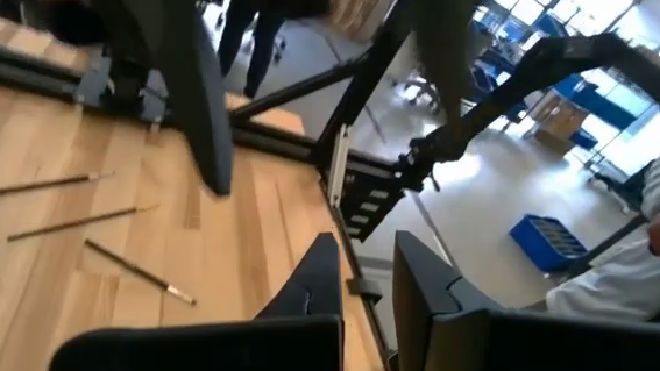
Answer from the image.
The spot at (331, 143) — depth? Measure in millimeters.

728 mm

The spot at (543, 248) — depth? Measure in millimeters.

2711 mm

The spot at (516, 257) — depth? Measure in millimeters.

2699 mm

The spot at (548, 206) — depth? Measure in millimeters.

3758 mm

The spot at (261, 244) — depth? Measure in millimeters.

541 mm

